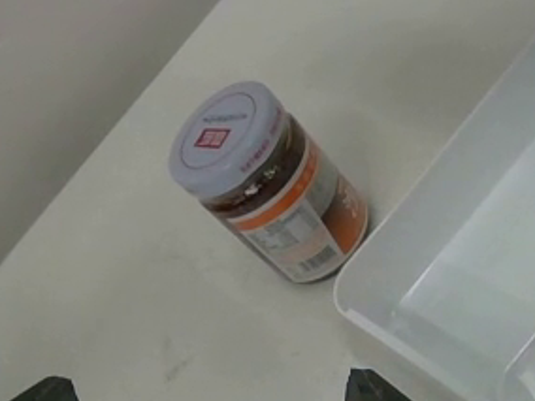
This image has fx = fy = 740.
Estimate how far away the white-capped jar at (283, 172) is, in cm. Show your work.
True span ≈ 5.6 cm
Endpoints: (230, 227), (313, 143)
Span in pixels = √((313 - 230)² + (227 - 143)²) = 118 px
Depth = focal length · true span / span in pixels = 740 · 5.6 / 118 = 35.1 cm
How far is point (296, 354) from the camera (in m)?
0.376
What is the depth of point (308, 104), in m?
0.484
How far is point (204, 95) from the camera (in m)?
0.579
